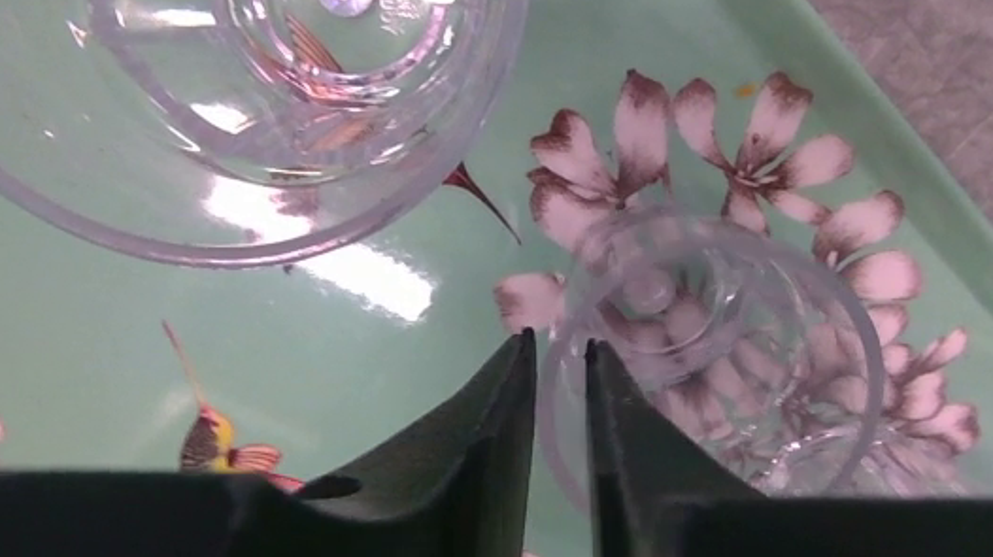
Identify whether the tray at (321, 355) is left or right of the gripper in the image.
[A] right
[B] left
B

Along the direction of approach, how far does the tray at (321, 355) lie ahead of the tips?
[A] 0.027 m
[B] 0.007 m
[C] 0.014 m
A

